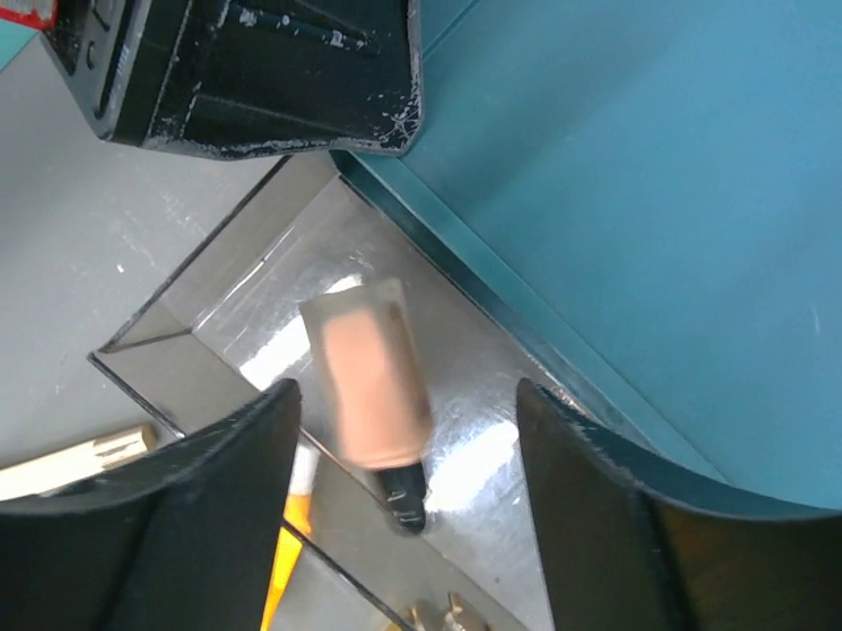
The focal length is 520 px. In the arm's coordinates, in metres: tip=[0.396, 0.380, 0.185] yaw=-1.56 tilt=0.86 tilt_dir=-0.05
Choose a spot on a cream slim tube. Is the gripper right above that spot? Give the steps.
Cream slim tube: pixel (358, 331)
Where the gripper would land: (400, 369)
Gap right in the picture ≈ -0.017 m
Gap up in the picture ≈ 0.014 m
Picture right, in the arm's axes = (cos(yaw), sin(yaw)) = (cos(-1.56), sin(-1.56)) = (0.011, -1.000)
Picture up, in the arm's axes = (-sin(yaw), cos(yaw)) = (1.000, 0.011)
Move = gap right × picture right + gap up × picture up = -0.017 × (0.011, -1.000) + 0.014 × (1.000, 0.011) = (0.014, 0.017) m
New position = tip + move = (0.396, 0.380) + (0.014, 0.017) = (0.410, 0.397) m
Length of the move = √(0.014² + 0.017²) = 0.022 m
Lined up (within 0.02 m)? 0.022 ≥ 0.02, so no
